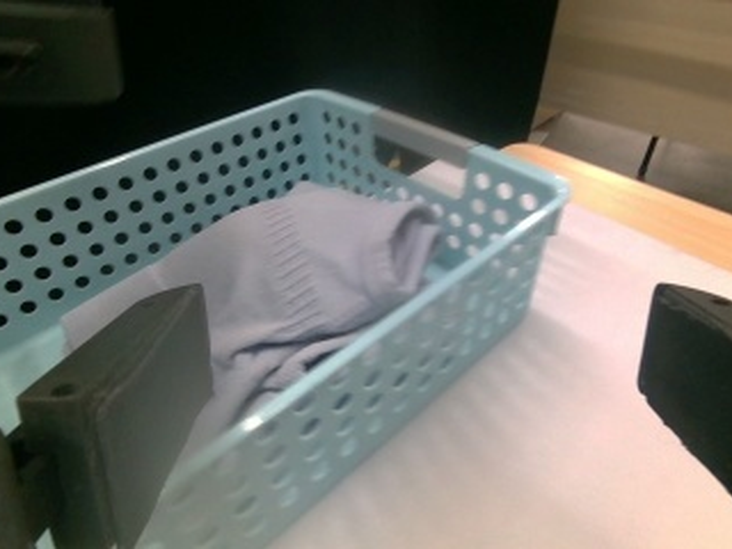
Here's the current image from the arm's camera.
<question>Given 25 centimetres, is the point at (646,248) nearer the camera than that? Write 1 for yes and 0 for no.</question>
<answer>0</answer>
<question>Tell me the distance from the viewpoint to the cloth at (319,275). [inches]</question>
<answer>About 9.2 inches.</answer>
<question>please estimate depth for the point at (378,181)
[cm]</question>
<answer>About 33.4 centimetres.</answer>
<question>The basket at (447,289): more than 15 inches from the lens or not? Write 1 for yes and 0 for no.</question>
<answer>0</answer>
